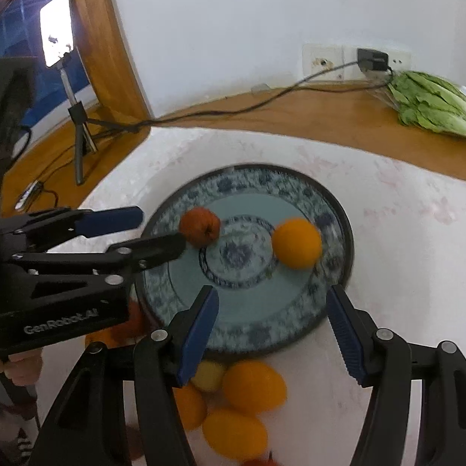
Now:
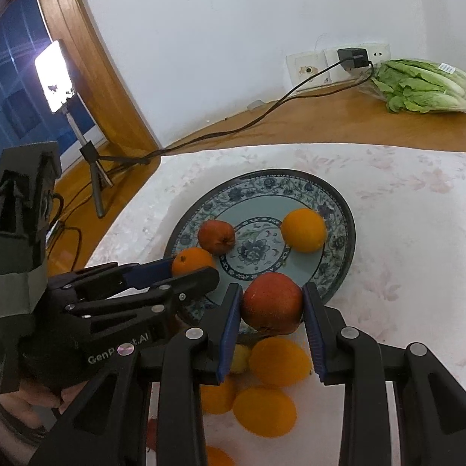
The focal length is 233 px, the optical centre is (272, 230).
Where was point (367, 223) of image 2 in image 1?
[365, 244]
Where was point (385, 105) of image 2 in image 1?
[397, 115]
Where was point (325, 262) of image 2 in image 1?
[316, 282]
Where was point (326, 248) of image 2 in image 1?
[318, 265]
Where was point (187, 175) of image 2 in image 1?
[175, 153]
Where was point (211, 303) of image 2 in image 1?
[182, 305]
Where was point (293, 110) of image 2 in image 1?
[300, 101]
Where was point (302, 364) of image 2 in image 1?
[280, 394]
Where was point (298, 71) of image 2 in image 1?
[312, 62]
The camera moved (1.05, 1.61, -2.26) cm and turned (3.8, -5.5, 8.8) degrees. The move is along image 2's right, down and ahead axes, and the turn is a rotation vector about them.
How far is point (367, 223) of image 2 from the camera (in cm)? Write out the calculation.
In image 1: (365, 244)
Lens distortion: too large to triangulate
Depth ≈ 19.3 cm
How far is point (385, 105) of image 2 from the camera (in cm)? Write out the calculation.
In image 1: (397, 115)
Lens distortion: too large to triangulate
Depth ≈ 33.5 cm
